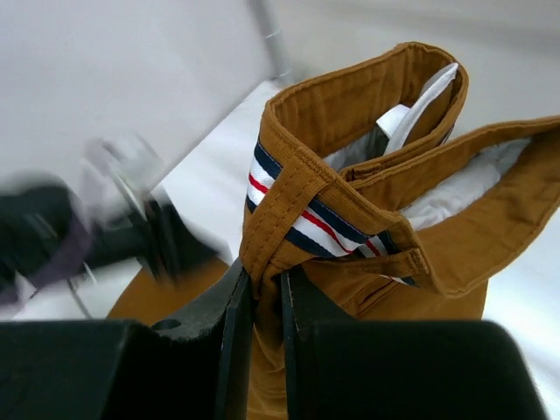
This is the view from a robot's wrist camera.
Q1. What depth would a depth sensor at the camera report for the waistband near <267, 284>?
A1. 11.1 centimetres

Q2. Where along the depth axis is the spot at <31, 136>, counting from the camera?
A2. 62.9 centimetres

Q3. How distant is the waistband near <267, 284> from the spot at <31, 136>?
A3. 71.0 centimetres

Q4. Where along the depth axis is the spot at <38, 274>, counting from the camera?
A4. 31.3 centimetres

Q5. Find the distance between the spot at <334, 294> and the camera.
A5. 15.2 centimetres

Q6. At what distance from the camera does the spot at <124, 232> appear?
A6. 36.2 centimetres

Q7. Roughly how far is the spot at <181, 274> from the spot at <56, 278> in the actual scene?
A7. 11.9 centimetres

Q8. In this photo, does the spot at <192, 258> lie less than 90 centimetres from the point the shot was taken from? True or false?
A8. true

